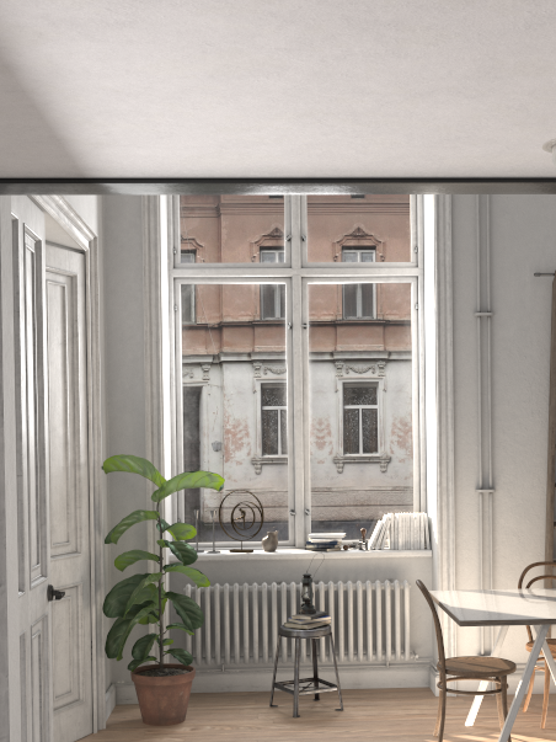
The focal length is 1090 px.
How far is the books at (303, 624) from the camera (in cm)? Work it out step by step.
Edge pixels: (282, 625), (331, 621)
Actual size ≈ 31.7 cm
Size in the image = √((331 - 282)² + (625 - 621)²) = 49 px
Distance = focal length · actual size / size in the image = 1090 · 31.7 / 49 = 705.2 cm
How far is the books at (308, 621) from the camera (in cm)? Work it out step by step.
Edge pixels: (286, 621), (330, 622)
Actual size ≈ 28.3 cm
Size in the image = √((330 - 286)² + (622 - 621)²) = 44 px
Distance = focal length · actual size / size in the image = 1090 · 28.3 / 44 = 701.1 cm
